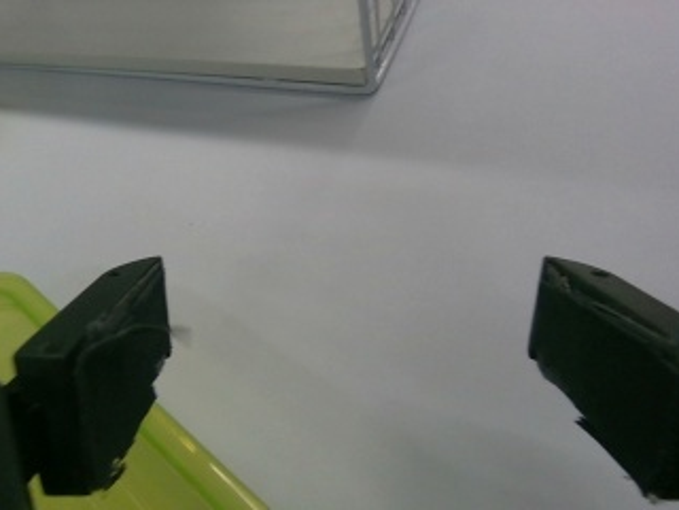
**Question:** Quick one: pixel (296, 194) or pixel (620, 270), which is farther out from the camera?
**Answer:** pixel (296, 194)

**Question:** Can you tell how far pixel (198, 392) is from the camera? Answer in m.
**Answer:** 0.166 metres

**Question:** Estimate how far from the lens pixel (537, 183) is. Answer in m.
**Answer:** 0.195 metres

